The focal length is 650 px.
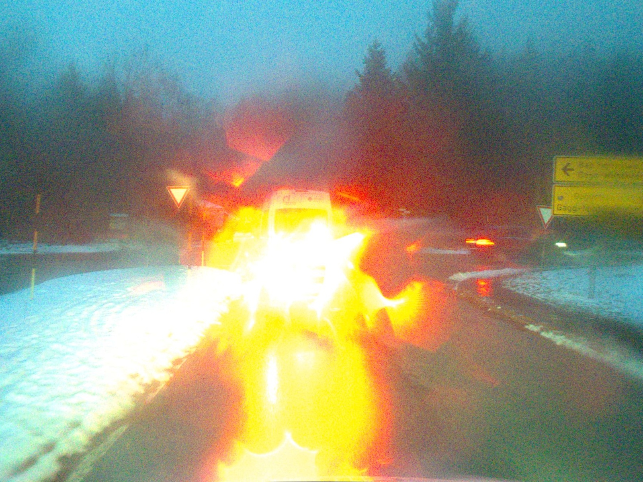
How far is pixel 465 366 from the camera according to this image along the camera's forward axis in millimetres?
7795

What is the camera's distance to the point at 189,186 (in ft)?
76.3

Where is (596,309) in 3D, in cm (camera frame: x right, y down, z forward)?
(556, 132, 1317)

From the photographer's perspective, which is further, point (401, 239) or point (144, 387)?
point (401, 239)

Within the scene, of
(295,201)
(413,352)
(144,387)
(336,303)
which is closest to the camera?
(144,387)

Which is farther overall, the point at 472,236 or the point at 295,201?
the point at 472,236

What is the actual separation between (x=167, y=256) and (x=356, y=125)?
40203mm

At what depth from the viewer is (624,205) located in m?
14.8

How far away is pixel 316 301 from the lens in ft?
36.0

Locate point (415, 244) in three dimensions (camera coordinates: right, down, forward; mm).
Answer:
(6830, 237, 47110)

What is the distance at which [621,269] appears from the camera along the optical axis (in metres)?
27.1

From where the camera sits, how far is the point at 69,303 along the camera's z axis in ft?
37.1

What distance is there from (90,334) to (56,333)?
1.38ft

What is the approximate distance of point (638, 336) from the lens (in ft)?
34.7

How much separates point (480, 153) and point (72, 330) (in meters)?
53.6

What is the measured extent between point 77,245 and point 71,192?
256 inches

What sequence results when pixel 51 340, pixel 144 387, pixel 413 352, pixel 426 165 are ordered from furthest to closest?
1. pixel 426 165
2. pixel 413 352
3. pixel 51 340
4. pixel 144 387

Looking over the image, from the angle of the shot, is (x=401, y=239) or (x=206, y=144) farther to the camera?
(x=401, y=239)

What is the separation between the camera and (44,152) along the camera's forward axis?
40.5 meters

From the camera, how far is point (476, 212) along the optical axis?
189 feet

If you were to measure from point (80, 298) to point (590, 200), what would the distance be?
11.2 meters

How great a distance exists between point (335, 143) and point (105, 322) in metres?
53.8

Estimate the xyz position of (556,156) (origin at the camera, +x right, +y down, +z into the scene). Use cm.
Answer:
(541, -186, 1498)
